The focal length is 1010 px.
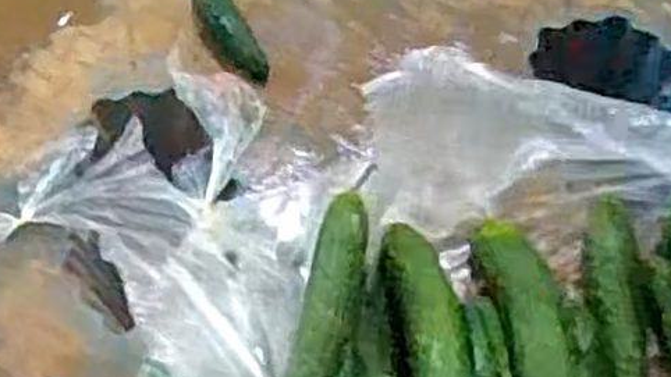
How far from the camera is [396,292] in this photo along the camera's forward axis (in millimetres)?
706

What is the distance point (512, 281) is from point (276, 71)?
0.292 meters

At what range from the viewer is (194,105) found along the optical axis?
874mm

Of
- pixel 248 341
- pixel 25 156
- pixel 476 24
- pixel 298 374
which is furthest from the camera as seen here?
pixel 476 24

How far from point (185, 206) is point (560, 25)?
0.400 m

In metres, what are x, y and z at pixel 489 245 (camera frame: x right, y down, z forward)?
(0.113, 0.042, 0.759)

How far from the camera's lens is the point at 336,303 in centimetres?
65.5

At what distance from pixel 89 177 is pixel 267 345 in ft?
0.723

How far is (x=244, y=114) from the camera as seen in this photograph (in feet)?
2.805

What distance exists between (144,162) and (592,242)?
0.344m

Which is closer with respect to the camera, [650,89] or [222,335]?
[222,335]

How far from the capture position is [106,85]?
35.11 inches

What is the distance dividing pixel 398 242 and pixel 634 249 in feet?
0.603

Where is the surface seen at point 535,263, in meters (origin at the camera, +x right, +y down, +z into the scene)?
(0.142, 0.053, 0.743)

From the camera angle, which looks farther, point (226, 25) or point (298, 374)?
point (226, 25)

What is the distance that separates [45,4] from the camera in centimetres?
95.7

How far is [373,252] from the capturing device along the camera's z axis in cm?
72.2

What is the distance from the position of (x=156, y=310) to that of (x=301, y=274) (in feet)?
0.337

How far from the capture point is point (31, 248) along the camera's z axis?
31.15 inches

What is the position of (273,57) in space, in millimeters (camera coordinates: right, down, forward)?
(-56, -117, 898)

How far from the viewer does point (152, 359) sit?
662mm

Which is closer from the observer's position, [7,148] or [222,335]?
[222,335]

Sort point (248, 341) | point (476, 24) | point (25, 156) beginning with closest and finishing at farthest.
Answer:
point (248, 341) < point (25, 156) < point (476, 24)
